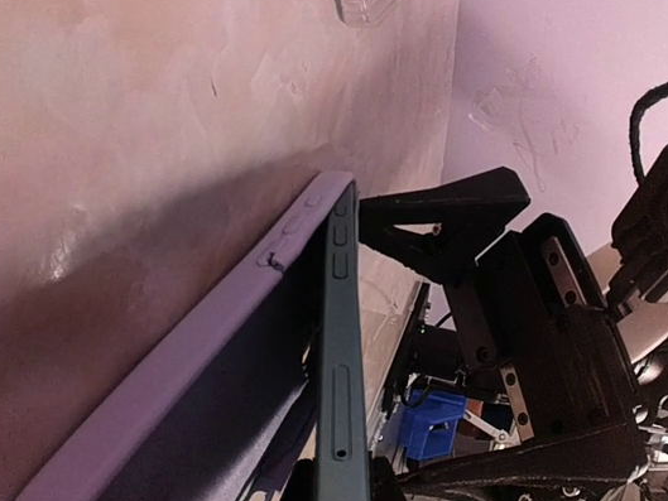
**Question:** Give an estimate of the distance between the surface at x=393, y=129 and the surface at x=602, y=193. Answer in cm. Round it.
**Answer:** 48 centimetres.

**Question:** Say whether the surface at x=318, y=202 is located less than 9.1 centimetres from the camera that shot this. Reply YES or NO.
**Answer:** NO.

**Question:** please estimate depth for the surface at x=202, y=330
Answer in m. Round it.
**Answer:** 0.08 metres.

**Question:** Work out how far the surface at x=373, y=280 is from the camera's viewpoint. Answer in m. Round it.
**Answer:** 0.27 metres.

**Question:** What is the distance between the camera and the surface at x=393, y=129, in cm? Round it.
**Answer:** 24 centimetres.

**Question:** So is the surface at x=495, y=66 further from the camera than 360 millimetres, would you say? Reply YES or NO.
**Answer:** YES.

